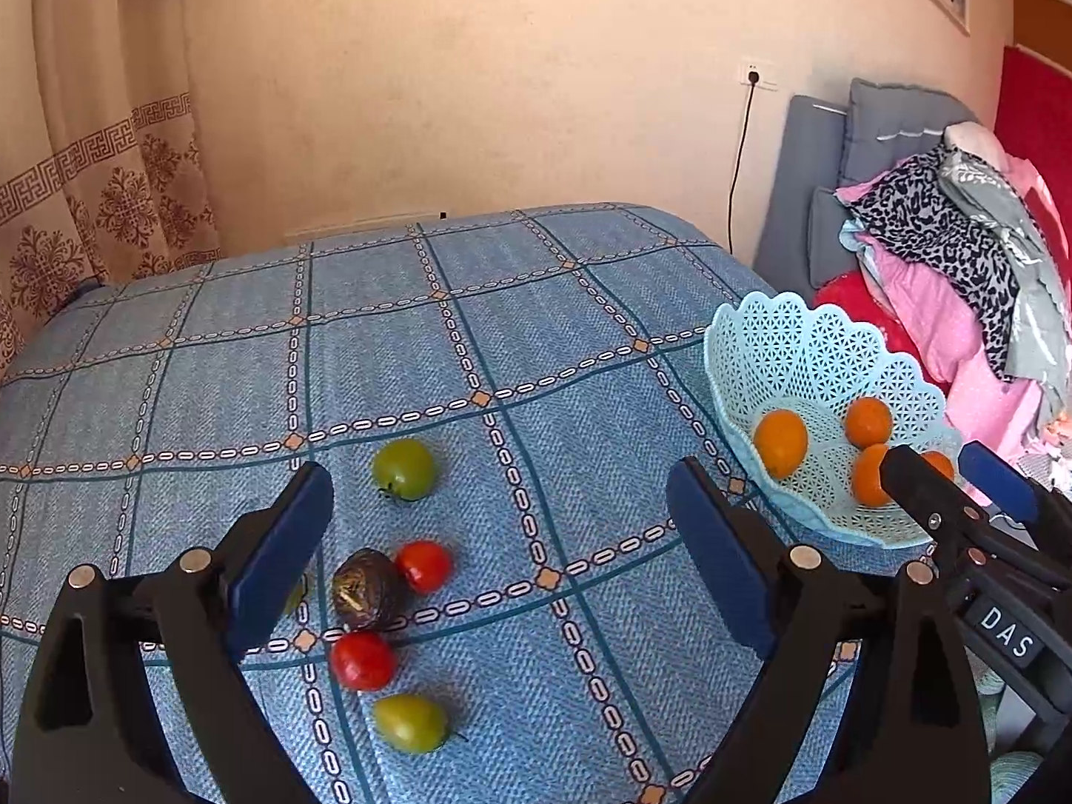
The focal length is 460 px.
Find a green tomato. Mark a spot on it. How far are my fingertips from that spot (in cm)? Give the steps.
Where the fingertips would meet: pixel (499, 457), depth ≈ 13.1 cm
Green tomato: pixel (403, 468), depth ≈ 22.8 cm
Ahead = object depth − fingertip depth = 22.8 − 13.1 = 9.7 cm
Right of the fingertips ≈ -5.0 cm
Down from the fingertips ≈ 3.3 cm
Straight-line distance = √(ahead² + right² + down²) = √(9.7² + (-5.0)² + 3.3²) = 11.4 cm
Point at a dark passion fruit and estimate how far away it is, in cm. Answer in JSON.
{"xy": [364, 588], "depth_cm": 17.2}
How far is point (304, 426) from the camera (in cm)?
27.3
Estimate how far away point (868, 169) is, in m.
1.053
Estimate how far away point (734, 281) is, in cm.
40.8
